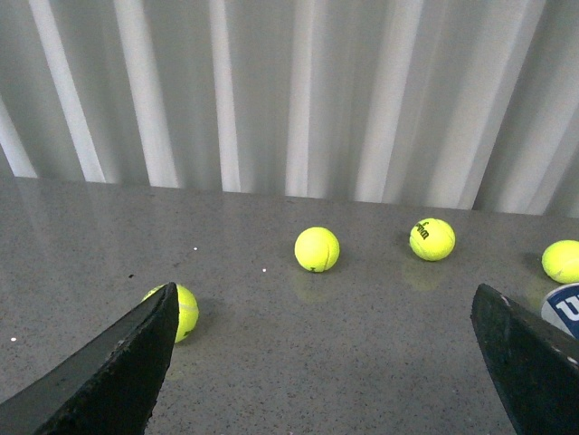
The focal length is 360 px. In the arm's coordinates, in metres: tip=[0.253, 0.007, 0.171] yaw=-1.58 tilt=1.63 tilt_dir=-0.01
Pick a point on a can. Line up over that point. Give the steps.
Can: pixel (563, 310)
Going straight down, the gripper lands: below the image
Gap right in the image ≈ 0.293 m
Gap up in the image ≈ 0.222 m
Image right, in the arm's axes = (cos(yaw), sin(yaw)) = (cos(-1.58), sin(-1.58)) = (-0.009, -1.000)
Image up, in the arm's axes = (-sin(yaw), cos(yaw)) = (1.000, -0.009)
Move = gap right × image right + gap up × image up = 0.293 × (-0.009, -1.000) + 0.222 × (1.000, -0.009) = (0.219, -0.295) m
New position = tip + move = (0.253, 0.007) + (0.219, -0.295) = (0.472, -0.288) m
Distance to move = √(0.219² + (-0.295)²) = 0.367 m
Lined up before the move (within 0.02 m)? 0.367 ≥ 0.02, so no
